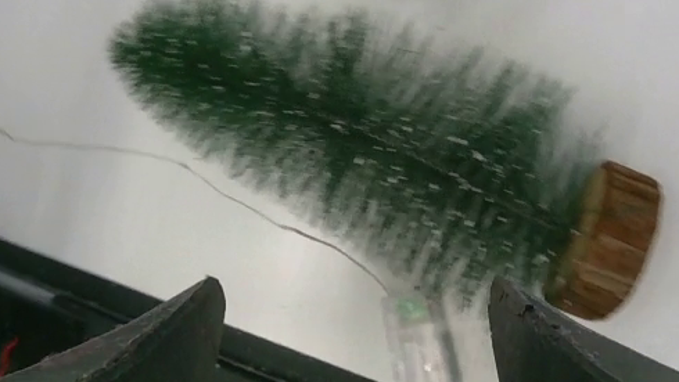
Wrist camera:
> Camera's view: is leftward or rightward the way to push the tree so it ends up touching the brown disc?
Rightward
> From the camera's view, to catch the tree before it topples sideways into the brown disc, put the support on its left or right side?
Right
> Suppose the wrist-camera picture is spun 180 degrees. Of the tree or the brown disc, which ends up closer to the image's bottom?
The tree
